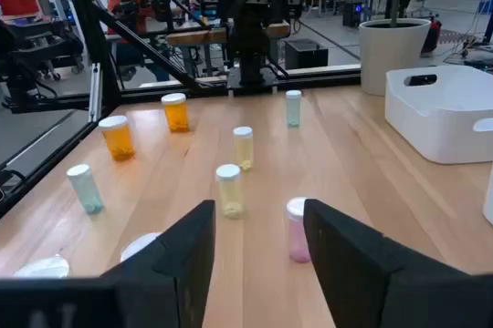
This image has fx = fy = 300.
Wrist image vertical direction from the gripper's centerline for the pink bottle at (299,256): Down.
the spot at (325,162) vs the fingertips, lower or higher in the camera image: Higher.
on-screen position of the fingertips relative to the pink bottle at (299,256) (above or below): Above.
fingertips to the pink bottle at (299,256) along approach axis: 134 mm.
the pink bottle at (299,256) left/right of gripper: Right.
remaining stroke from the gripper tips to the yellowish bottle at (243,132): 296 mm.
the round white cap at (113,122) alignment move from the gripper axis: 207 mm left and 50 mm down.
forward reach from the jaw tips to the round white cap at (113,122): 370 mm.
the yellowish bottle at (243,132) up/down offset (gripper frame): 47 mm down.
